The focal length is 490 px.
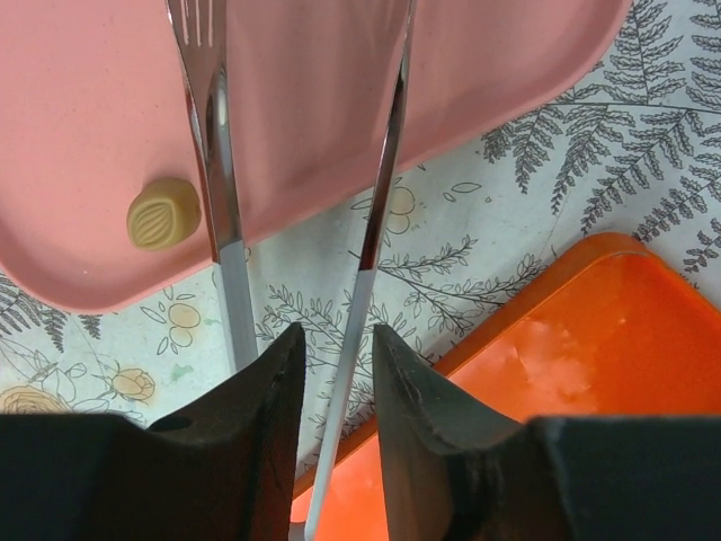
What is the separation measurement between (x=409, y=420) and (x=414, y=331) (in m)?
0.107

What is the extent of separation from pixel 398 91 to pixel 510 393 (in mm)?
119

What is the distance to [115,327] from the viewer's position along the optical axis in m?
0.193

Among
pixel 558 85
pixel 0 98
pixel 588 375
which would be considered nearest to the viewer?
pixel 558 85

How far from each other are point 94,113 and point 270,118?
0.195ft

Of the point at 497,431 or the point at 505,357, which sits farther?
the point at 505,357

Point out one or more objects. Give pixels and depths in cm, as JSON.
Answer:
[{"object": "fern-print table", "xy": [649, 148], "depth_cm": 15.3}, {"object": "pink tray", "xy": [30, 135], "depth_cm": 16.1}, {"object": "orange lid", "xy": [626, 373], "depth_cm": 18.2}]

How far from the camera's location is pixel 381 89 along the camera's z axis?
0.150 meters

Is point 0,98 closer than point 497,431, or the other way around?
point 497,431

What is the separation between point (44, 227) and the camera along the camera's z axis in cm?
17.5

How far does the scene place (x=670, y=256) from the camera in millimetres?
167

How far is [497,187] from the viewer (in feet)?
0.529

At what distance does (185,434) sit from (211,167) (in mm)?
95

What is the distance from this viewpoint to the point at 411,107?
150 millimetres

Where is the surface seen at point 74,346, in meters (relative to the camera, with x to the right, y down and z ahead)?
(-0.119, 0.032, 0.197)

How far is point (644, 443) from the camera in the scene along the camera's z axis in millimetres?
33

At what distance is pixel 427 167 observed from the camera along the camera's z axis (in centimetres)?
16.0

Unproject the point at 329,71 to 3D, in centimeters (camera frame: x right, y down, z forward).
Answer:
(-1.0, -6.1, 14.8)
